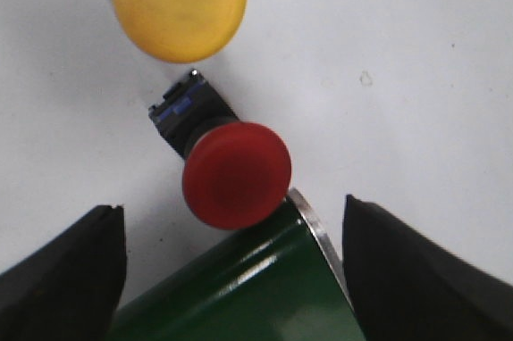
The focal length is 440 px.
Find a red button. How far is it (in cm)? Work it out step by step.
Position in the image: (236, 178)
Edge pixels: (183, 175), (290, 175)
Span in the image = 290 − 183 = 107 px
Actual span ≈ 3.7 cm
Depth = focal length × actual span / span in the image = 440 × 3.7 / 107 = 15.2 cm
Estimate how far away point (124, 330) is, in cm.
16.5
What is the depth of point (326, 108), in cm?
23.5
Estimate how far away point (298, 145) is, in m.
0.237
